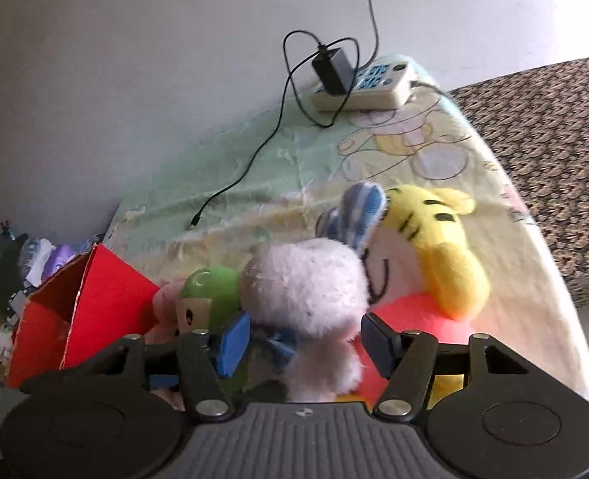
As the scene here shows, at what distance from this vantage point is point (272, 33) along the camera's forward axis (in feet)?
1.615

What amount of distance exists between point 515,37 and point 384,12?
1.050ft

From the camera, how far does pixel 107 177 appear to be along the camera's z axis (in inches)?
28.37

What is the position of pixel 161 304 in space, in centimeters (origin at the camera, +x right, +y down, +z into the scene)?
(-15.0, 7.2, 32.3)

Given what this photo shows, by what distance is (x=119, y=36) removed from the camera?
0.450 metres

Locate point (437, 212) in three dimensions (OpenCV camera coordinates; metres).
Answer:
(0.086, -0.017, 0.175)

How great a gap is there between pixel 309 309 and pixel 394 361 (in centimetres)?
6.2

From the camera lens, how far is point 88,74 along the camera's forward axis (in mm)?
499

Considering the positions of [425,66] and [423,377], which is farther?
[425,66]

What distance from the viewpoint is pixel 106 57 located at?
0.480 metres

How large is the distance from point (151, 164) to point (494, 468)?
0.808 meters

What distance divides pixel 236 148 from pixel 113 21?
1.275 feet

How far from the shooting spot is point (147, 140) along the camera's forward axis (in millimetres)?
650

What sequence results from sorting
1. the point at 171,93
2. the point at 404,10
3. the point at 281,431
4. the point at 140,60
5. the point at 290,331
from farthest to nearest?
1. the point at 171,93
2. the point at 140,60
3. the point at 404,10
4. the point at 290,331
5. the point at 281,431

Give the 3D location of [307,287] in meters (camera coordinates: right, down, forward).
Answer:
(0.006, 0.022, 0.141)

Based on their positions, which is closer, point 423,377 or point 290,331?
point 423,377

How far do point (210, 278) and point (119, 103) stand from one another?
55.7 cm

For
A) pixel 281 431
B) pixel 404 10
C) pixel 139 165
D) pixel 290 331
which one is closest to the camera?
pixel 281 431

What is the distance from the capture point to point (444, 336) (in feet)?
0.482

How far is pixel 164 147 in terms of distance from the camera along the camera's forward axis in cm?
67.2

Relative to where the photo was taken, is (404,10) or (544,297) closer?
(544,297)

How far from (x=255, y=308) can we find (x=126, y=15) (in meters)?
0.622

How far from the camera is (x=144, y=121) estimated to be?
2.007 feet
